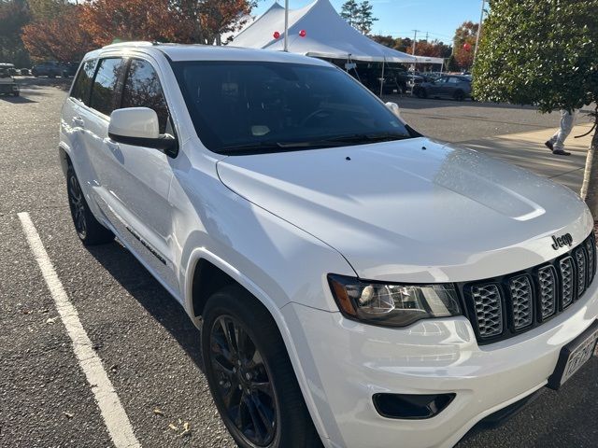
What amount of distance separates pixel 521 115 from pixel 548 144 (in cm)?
1061

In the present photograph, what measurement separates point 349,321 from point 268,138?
1.41m

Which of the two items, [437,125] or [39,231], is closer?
[39,231]

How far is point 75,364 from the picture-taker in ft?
9.59

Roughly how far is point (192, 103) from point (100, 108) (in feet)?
5.25

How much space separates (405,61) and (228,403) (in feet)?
85.9

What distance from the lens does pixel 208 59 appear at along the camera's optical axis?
3.07m

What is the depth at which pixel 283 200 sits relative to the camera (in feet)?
6.57

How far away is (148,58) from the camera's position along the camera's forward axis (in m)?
3.14

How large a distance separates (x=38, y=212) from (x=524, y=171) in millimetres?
5384

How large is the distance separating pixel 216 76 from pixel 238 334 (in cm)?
165

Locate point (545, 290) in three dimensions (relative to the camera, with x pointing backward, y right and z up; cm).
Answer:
(-190, 98, -26)

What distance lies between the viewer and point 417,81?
3200 cm

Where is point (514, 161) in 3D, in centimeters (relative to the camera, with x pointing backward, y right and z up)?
(-898, 403, 118)

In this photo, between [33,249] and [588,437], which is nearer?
[588,437]

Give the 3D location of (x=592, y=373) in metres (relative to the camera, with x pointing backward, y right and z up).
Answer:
(-2.94, 1.80, -0.92)

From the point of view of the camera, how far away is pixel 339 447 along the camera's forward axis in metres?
1.72

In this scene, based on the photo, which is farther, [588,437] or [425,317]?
[588,437]

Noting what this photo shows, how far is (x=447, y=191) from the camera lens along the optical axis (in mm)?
2180

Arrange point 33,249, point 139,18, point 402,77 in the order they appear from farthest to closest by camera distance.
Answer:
point 402,77, point 139,18, point 33,249

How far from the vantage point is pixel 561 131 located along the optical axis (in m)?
9.63

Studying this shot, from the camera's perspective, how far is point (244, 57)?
3.26 metres

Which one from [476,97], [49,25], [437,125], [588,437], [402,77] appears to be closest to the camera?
[588,437]
